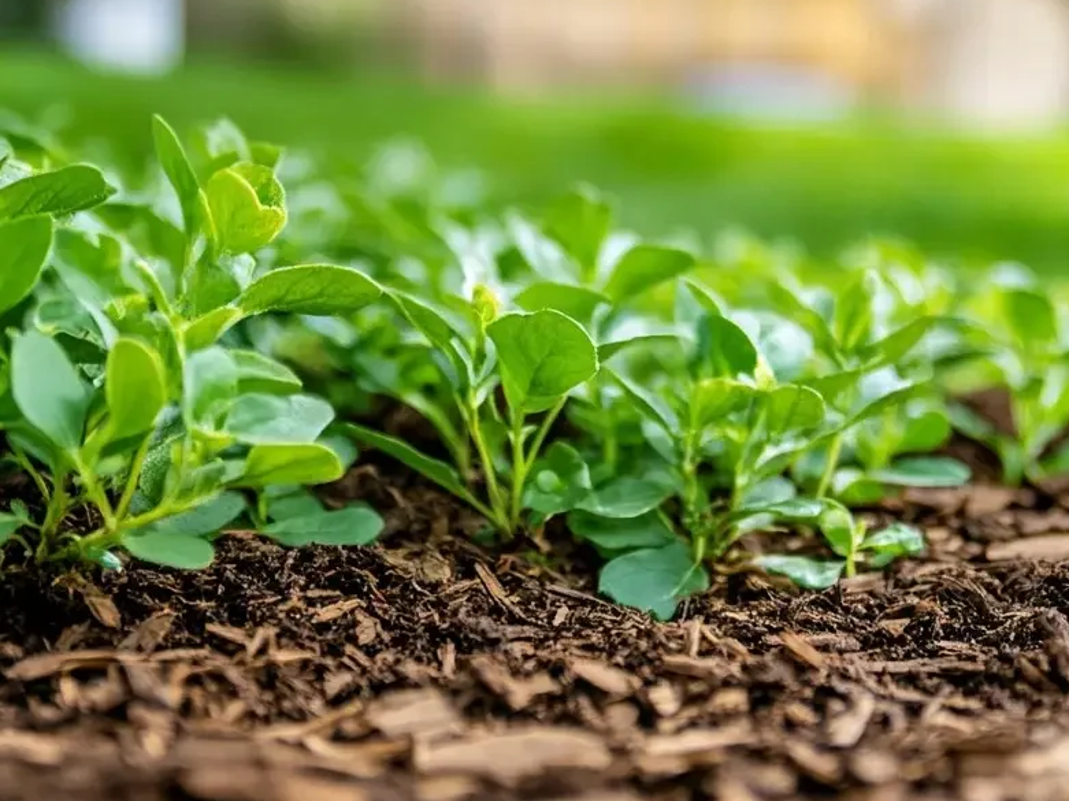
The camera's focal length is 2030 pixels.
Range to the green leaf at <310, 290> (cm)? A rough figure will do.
Close to 56 centimeters.
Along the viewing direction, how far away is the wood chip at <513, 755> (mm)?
Around 489 millimeters.
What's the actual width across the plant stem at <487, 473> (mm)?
Just about 3 millimeters.
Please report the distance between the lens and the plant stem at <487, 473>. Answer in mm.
The plant stem at <487, 473> sits about 593 millimeters away.
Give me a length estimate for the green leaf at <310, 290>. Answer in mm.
I'd guess 38 millimeters.
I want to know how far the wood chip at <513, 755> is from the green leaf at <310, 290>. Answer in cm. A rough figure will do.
Just about 15 centimeters.
